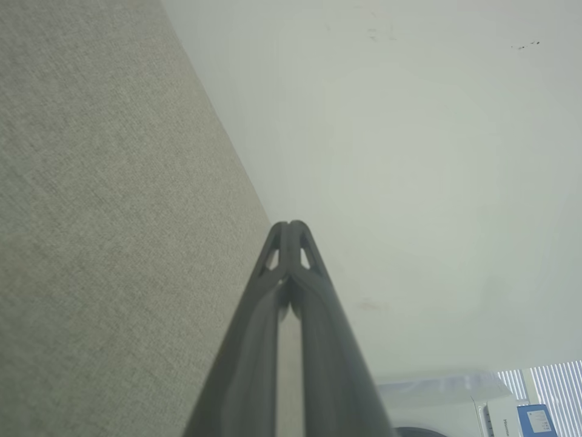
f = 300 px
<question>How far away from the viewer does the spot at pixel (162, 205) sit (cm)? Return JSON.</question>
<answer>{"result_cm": 23.2}</answer>
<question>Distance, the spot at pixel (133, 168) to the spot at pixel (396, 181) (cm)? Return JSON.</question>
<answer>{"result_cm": 55.5}</answer>
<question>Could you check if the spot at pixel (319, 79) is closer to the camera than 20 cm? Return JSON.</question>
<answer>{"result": false}</answer>
